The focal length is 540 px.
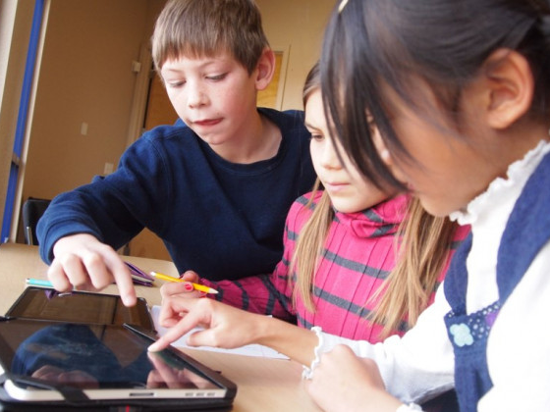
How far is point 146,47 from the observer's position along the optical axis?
186 inches

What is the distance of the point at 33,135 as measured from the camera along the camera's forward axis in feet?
10.1

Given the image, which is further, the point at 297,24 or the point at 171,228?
the point at 297,24

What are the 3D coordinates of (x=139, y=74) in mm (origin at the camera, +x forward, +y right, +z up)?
(4752, -1168, 1144)

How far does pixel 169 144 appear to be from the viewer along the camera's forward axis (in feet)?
4.04

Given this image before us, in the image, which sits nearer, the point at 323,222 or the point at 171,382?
the point at 171,382

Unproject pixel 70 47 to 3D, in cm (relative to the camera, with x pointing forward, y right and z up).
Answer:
(353, -131, 102)

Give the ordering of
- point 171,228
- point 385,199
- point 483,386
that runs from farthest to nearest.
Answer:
1. point 171,228
2. point 385,199
3. point 483,386

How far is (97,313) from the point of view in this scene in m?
0.77

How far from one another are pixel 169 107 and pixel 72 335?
4.51 meters

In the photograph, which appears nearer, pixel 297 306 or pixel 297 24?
pixel 297 306

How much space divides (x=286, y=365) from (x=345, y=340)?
0.09 meters

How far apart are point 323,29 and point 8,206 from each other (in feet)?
8.36

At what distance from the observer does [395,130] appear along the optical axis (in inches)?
17.9

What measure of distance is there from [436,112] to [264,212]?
0.84 metres

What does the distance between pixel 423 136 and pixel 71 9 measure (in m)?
3.57

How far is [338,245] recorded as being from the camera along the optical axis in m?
1.05

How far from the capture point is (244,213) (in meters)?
1.26

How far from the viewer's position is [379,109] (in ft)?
1.49

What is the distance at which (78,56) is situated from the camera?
3696 millimetres

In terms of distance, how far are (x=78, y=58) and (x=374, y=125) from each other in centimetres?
364

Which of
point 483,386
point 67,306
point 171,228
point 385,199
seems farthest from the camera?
point 171,228

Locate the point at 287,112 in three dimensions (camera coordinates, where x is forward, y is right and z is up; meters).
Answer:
(1.43, 0.03, 0.25)
